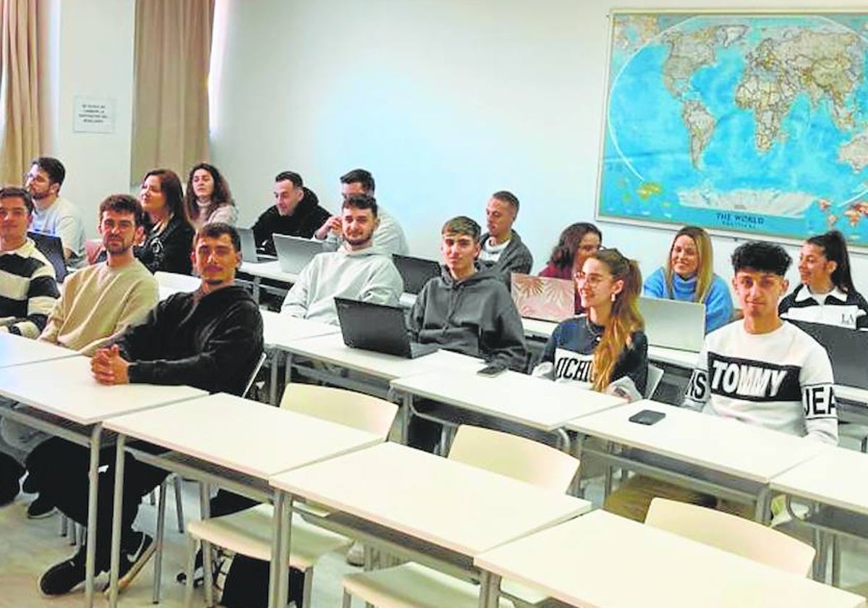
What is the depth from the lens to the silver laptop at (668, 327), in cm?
453.1
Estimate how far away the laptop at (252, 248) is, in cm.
628.1
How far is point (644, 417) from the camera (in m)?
3.44
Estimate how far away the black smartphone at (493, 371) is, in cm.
400.0
